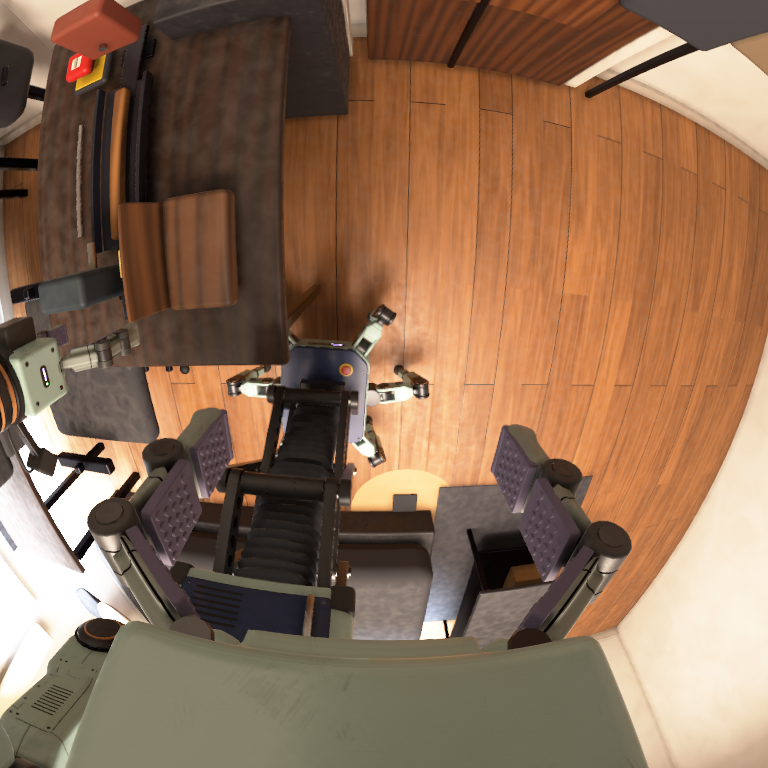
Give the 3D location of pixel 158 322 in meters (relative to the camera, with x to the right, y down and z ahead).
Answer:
(-0.500, -0.136, 0.688)

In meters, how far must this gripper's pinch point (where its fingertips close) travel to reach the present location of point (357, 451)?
1.621

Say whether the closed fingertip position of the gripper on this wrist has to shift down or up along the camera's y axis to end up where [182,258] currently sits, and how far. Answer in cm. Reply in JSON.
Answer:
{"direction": "up", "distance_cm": 25.4}

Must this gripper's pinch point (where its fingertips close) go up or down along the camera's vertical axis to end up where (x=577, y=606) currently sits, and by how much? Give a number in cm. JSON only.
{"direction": "down", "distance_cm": 3.0}

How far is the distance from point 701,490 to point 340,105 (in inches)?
135.69

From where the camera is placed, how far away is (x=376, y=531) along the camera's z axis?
1.734 m

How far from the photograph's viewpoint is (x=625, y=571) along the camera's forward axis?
7.748 feet

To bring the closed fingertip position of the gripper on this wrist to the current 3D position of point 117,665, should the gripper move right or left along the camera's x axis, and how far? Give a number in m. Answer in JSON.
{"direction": "left", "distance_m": 0.029}

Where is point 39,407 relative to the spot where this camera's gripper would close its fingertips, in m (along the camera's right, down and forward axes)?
(-0.268, -0.004, 0.058)

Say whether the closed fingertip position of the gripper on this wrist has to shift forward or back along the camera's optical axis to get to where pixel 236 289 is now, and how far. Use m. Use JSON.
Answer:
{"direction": "forward", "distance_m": 0.488}

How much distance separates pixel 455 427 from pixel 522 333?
1.768ft

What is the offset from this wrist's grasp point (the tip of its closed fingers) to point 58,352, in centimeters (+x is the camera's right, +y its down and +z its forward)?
(-26.7, -4.9, 8.0)

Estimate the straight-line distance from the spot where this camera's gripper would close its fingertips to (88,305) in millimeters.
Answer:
581

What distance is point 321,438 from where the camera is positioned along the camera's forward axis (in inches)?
37.03

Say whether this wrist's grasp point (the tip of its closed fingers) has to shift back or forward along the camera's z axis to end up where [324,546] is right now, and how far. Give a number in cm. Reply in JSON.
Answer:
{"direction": "forward", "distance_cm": 42.8}

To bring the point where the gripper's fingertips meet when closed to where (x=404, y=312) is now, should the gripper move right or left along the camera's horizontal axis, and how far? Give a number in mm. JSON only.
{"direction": "right", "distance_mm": 92}

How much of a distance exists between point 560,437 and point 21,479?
8.291ft

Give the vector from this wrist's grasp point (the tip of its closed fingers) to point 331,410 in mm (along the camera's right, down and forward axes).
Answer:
(-153, 59, 961)

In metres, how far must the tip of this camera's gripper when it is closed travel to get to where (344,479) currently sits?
0.538

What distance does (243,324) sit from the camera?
2.297 feet
